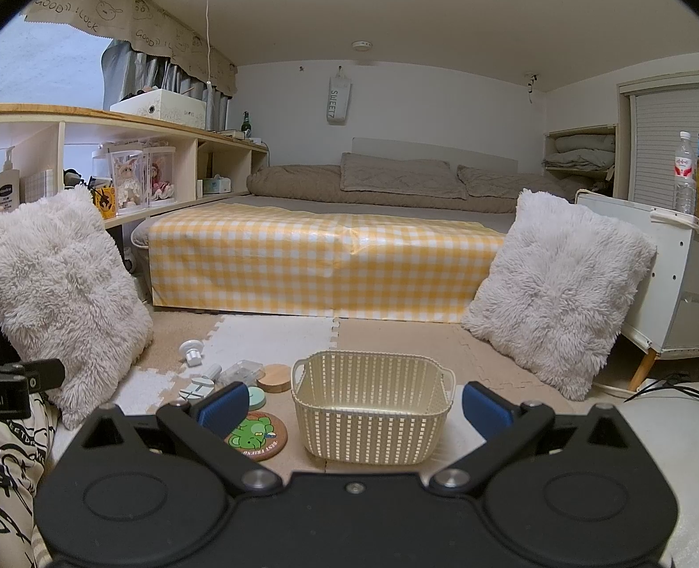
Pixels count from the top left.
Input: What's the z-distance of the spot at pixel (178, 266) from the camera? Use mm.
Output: Depth: 779mm.
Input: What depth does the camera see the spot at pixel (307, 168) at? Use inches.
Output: About 75.8in from the camera.
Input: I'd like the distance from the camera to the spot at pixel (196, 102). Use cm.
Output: 103.3cm.
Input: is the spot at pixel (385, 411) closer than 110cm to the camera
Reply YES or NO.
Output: YES.
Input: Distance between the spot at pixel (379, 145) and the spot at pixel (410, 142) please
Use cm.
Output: Roughly 21.1cm in a straight line.
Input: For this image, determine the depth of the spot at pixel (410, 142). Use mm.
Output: Its depth is about 2054mm.
